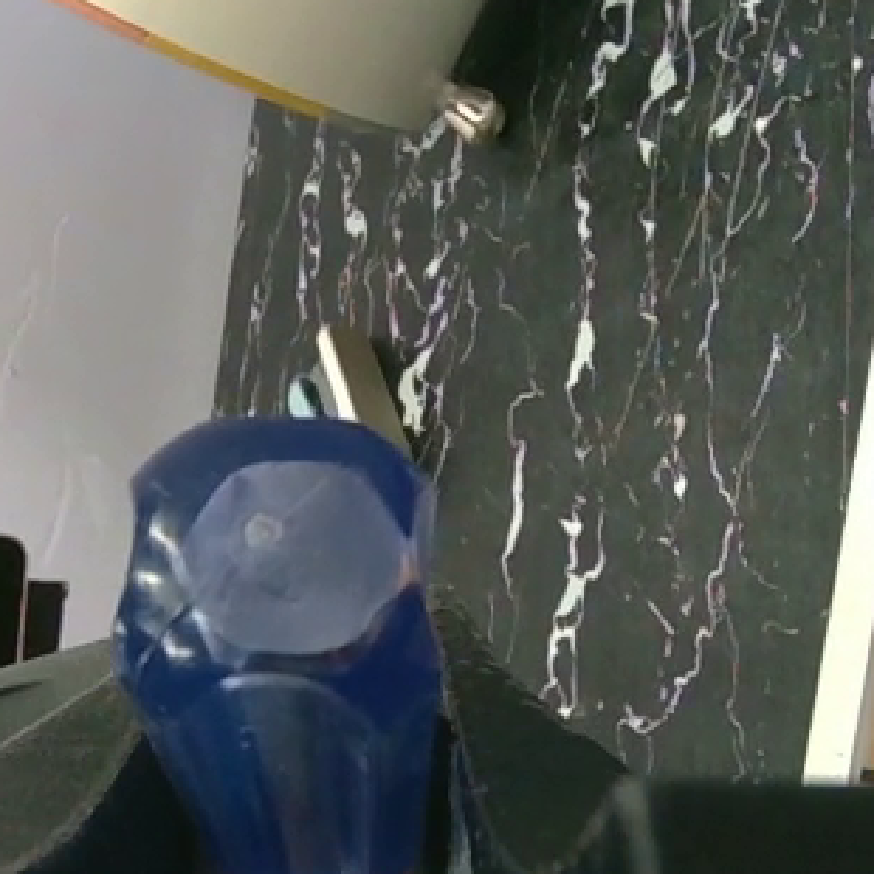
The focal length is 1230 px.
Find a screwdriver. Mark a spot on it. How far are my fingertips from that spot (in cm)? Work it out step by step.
Where the fingertips would meet: pixel (318, 617), depth ≈ 14.9 cm
Screwdriver: pixel (280, 630), depth ≈ 8.9 cm
Forward = object depth − fingertip depth = 8.9 − 14.9 = -6.0 cm
Right of the fingertips ≈ 0.0 cm
Down from the fingertips ≈ -0.6 cm
Straight-line distance = √(forward² + right² + down²) = √((-6.0)² + 0.0² + (-0.6)²) = 6.0 cm
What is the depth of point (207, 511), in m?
0.091
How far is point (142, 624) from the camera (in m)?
0.093
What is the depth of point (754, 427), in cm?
39.1
